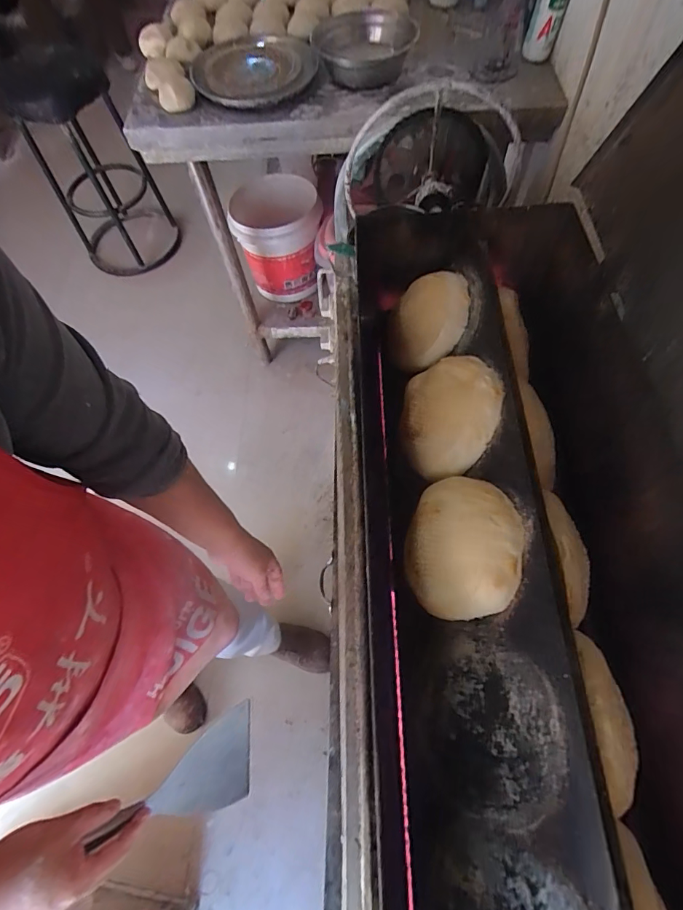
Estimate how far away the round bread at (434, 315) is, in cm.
56.8
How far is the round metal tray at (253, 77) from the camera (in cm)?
80.4
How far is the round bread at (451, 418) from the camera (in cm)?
50.0
